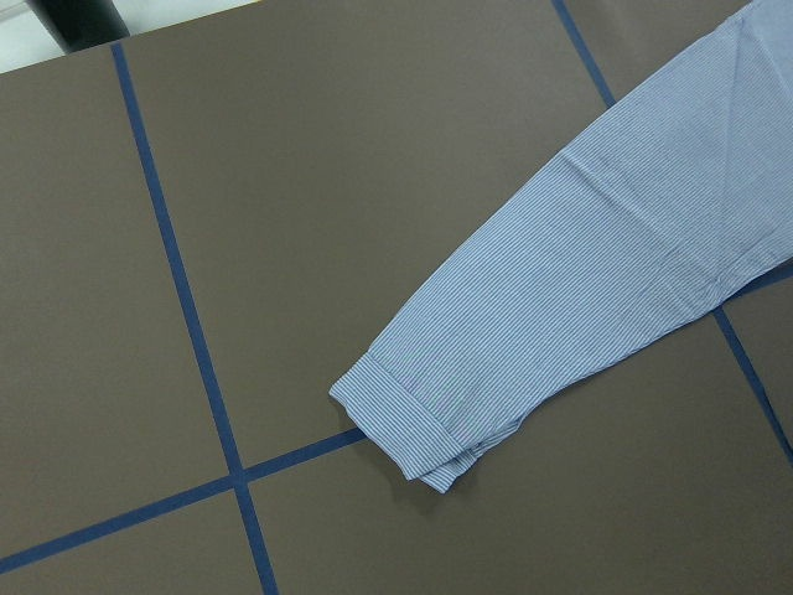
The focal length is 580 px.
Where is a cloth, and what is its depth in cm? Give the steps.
Location: (662, 210)
Edge pixels: (540, 170), (668, 332)
Size in pixels = sqrt((668 - 540)^2 + (332 - 170)^2) = 206 px
True size: about 17.1 cm
Depth = focal length * true size / size in pixels = 580 * 17.1 / 206 = 48.1 cm
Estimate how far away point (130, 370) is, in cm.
44.3
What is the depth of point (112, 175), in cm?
48.4
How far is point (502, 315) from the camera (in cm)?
46.1
